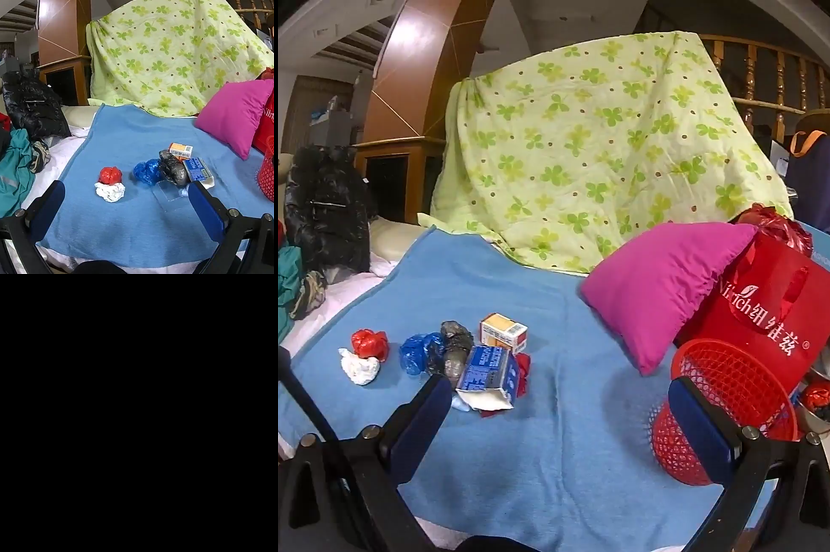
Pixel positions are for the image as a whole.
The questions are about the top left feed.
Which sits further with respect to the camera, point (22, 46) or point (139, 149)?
point (22, 46)

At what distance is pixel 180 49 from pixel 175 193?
3.577 feet

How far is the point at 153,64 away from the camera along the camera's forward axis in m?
1.045

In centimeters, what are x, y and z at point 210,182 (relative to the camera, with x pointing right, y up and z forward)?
(17.7, -10.5, 30.5)

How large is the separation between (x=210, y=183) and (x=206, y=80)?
0.887 metres

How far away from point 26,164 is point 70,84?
764mm

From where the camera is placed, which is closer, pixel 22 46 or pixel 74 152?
pixel 74 152

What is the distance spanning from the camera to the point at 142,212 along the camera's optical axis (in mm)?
321

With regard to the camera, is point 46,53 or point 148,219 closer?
point 148,219

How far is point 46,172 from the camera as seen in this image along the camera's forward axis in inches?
17.94

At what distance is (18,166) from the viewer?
37.6cm

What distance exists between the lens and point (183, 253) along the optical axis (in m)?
0.220

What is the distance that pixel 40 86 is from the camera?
77.3cm

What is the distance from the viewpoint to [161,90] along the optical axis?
1056mm

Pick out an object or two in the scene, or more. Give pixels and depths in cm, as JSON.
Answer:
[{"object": "blue blanket", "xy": [126, 233], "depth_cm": 27.3}]

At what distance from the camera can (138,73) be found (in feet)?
3.456

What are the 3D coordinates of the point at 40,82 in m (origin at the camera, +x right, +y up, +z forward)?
(-0.681, 0.401, 0.817)

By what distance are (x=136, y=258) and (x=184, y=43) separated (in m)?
1.310
